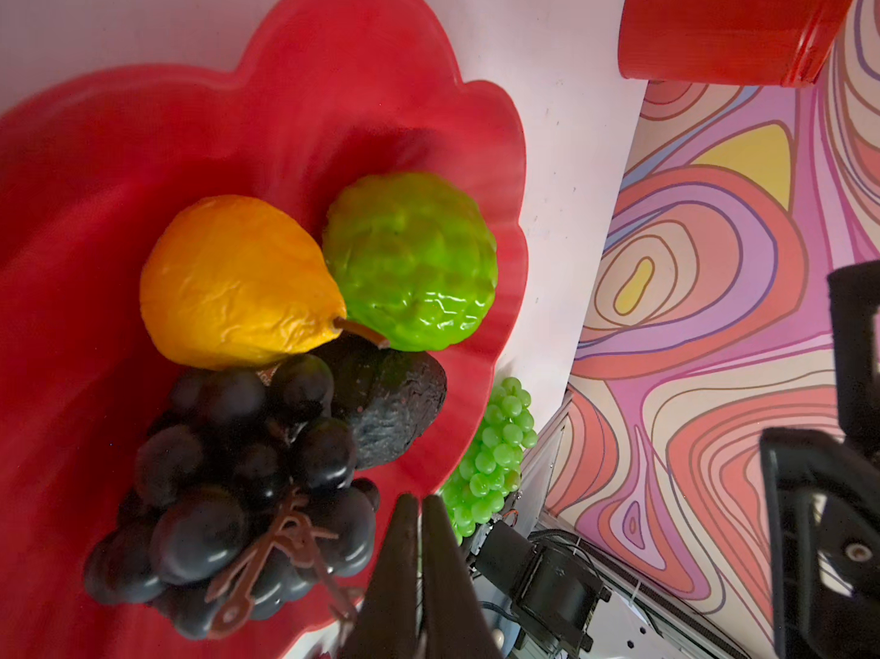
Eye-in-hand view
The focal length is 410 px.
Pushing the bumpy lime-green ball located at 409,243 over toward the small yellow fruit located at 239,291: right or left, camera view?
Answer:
Left.
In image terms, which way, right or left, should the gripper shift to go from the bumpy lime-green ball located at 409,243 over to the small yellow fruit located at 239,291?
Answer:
Left.
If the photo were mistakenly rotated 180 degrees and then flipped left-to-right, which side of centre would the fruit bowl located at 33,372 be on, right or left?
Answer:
Left.
